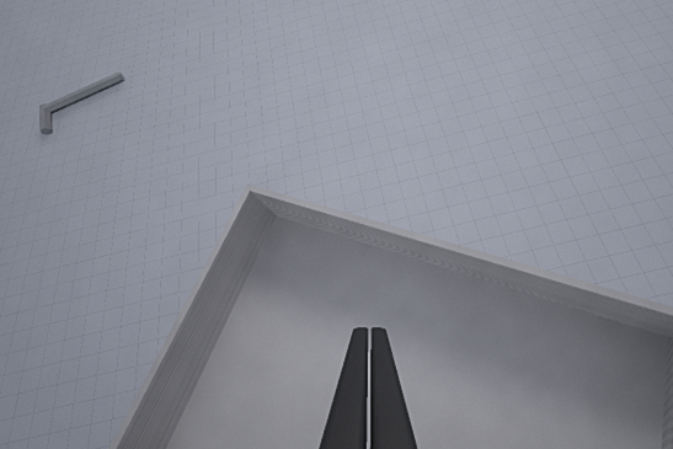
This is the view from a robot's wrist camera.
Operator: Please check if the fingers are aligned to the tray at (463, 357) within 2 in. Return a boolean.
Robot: false
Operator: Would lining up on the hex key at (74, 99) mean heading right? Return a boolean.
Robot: false
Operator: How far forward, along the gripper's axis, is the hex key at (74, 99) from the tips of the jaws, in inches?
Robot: 10.0 in
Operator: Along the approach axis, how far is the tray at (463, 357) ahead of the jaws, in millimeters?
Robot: 56 mm
